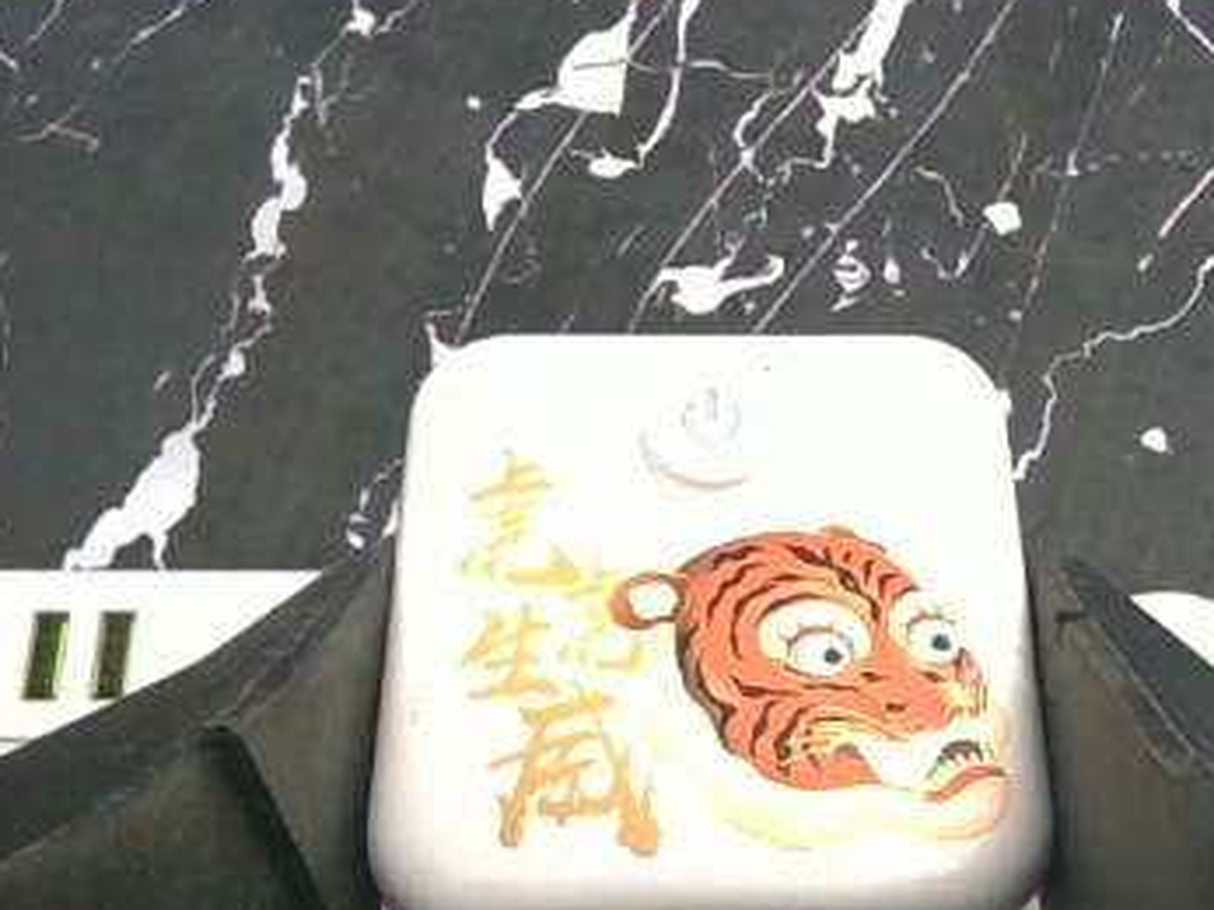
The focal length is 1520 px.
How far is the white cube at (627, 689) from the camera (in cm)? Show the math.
Real size ≈ 5.4 cm
Endpoints: (386, 689), (1033, 689)
Apparent size = 1033 − 386 = 647 px
Distance = focal length × real size / apparent size = 1520 × 5.4 / 647 = 12.7 cm
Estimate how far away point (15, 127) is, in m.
0.274
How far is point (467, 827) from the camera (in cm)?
11.9
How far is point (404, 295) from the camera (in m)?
0.265
